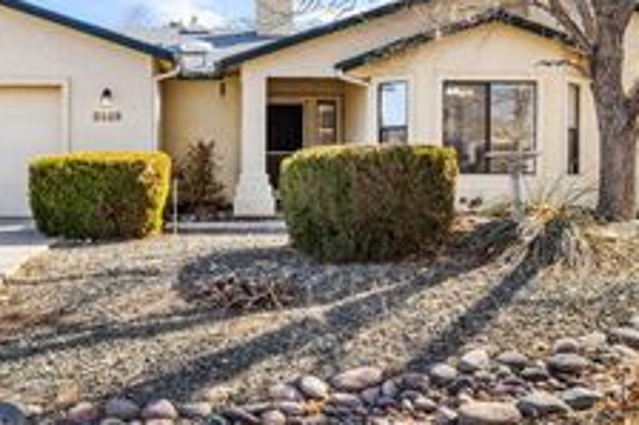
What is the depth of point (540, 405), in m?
3.96
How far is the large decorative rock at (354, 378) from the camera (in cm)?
467.0
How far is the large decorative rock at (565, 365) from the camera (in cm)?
470.5
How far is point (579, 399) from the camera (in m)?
4.05
